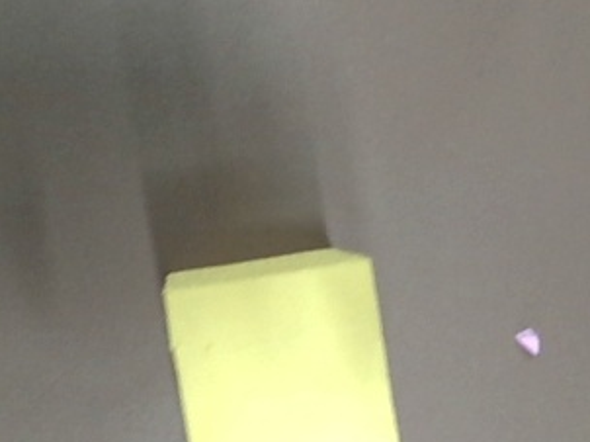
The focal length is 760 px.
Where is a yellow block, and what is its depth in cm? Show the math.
Position in the image: (278, 337)
Endpoints: (180, 392), (385, 358)
Size in pixels = √((385 − 180)² + (392 − 358)²) = 208 px
Real size ≈ 6.0 cm
Distance = focal length × real size ÷ size in pixels = 760 × 6.0 ÷ 208 = 21.9 cm
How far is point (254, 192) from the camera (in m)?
0.263
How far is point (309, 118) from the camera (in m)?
0.266
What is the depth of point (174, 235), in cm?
26.0
